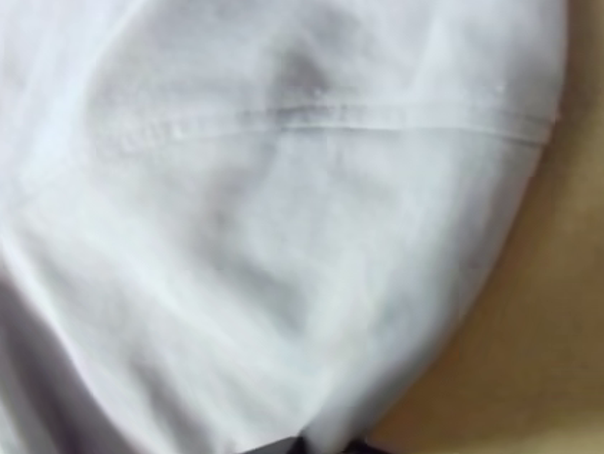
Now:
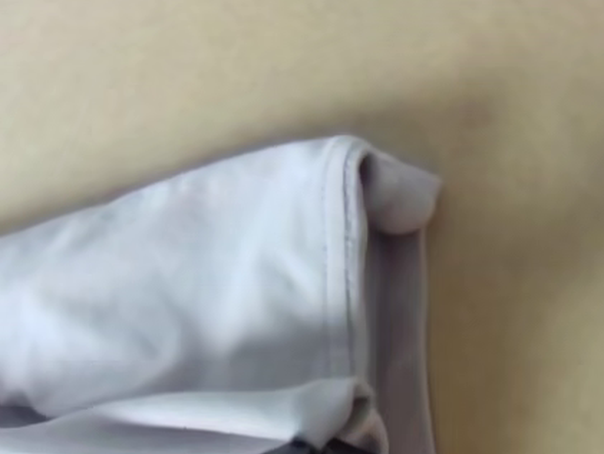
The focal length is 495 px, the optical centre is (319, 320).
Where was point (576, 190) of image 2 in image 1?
out of view
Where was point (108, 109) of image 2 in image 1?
out of view
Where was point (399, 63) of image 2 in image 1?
out of view
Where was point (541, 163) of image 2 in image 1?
out of view
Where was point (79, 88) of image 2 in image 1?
out of view
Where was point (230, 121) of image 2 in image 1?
out of view
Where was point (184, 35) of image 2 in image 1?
out of view
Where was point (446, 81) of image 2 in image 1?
out of view
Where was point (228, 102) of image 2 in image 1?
out of view
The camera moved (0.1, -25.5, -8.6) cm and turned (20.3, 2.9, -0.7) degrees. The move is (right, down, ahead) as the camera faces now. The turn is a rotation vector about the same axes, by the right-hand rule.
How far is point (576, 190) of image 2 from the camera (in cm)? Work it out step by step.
Same point in image 1: out of view, so can't triangulate
Estimated depth ~ 14.9 cm
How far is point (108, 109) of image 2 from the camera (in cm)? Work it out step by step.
Same point in image 1: out of view, so can't triangulate
Estimated depth ~ 18.6 cm
